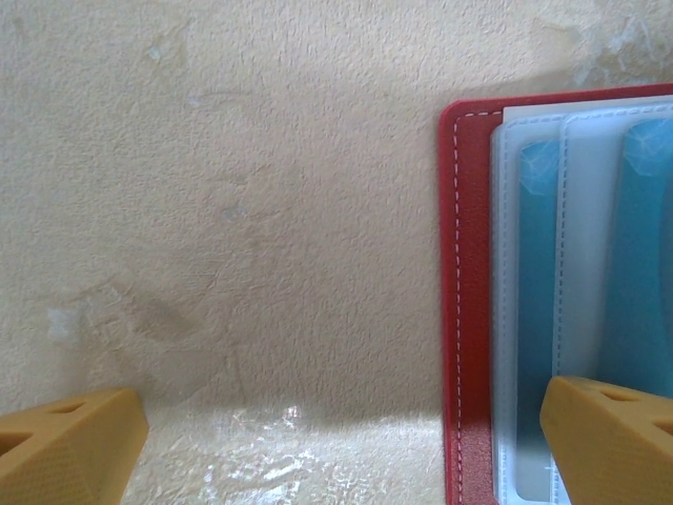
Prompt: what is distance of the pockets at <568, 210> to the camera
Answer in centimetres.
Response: Its depth is about 8.8 cm.

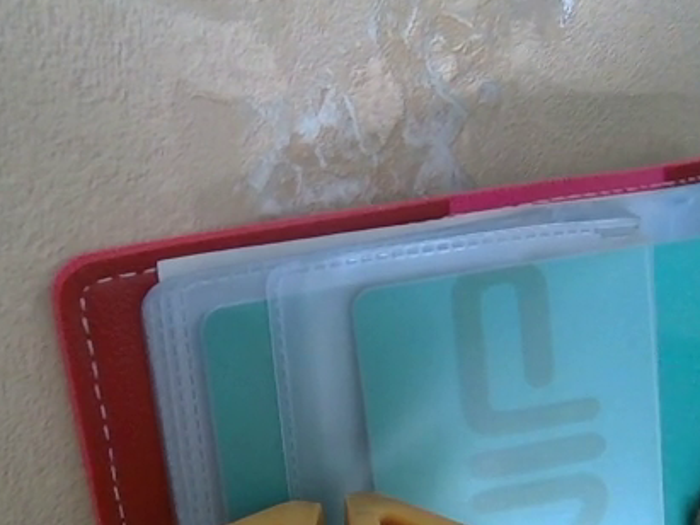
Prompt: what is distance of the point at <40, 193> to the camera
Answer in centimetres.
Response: Its depth is about 7.7 cm.

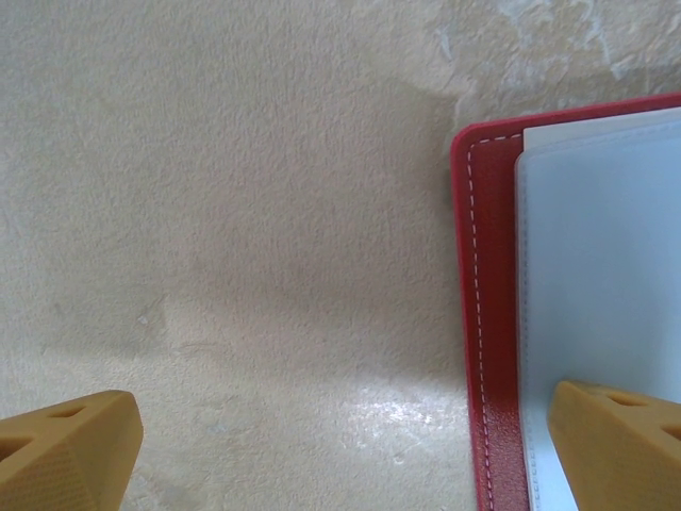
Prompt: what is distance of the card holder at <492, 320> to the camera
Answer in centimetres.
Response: Its depth is about 9.5 cm.

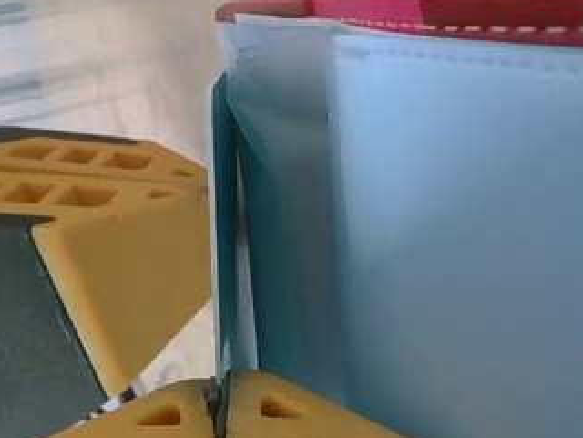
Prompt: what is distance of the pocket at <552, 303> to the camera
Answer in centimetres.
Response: Its depth is about 6.6 cm.

